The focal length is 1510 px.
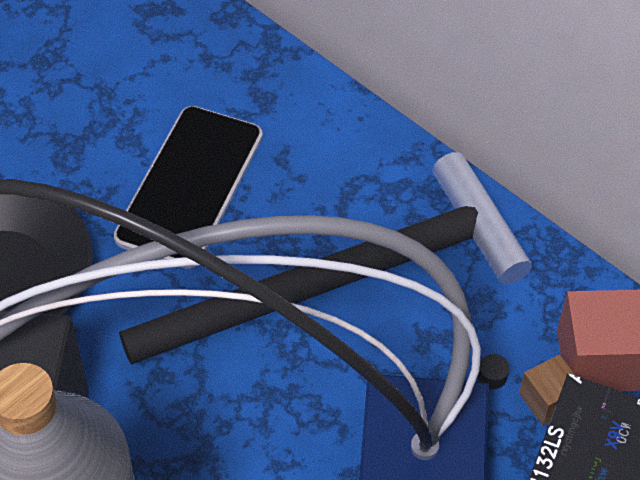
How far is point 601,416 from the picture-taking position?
0.971 metres

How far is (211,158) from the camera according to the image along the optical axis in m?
1.169

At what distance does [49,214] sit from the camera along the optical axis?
1127 millimetres

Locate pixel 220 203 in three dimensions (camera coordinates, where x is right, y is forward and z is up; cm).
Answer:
(-7.6, 114.4, 2.8)

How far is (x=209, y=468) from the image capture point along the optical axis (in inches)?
40.41

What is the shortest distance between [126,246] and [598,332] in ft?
1.156

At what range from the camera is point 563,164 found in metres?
1.538

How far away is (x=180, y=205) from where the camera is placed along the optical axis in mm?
1142

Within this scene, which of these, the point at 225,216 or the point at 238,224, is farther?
the point at 225,216

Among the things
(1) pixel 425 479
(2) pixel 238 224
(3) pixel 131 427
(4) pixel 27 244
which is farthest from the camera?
(4) pixel 27 244

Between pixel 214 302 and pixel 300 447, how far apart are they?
0.399ft

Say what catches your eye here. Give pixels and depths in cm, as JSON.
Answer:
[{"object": "phone", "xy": [193, 175], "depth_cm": 115.9}, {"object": "cube", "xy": [544, 387], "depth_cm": 103.2}]

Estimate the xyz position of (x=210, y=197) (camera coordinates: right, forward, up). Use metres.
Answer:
(-0.083, 1.147, 0.032)

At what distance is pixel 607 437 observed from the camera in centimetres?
96.2

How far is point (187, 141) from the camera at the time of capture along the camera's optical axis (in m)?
1.178

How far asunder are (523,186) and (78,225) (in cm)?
64.1

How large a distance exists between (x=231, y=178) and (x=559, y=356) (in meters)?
0.290

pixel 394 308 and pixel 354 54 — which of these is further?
pixel 354 54
